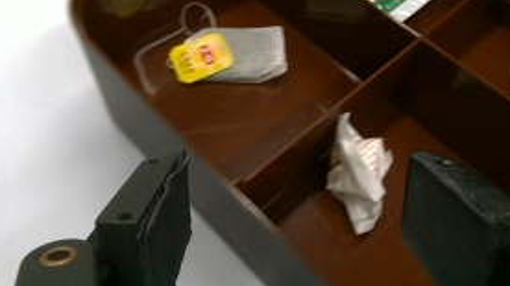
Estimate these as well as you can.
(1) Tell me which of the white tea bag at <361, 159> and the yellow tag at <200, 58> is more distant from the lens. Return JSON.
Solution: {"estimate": "yellow tag"}
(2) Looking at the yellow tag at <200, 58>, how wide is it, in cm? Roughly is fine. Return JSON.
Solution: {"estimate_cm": 3}
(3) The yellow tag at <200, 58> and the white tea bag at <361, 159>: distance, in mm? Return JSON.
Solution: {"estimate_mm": 111}
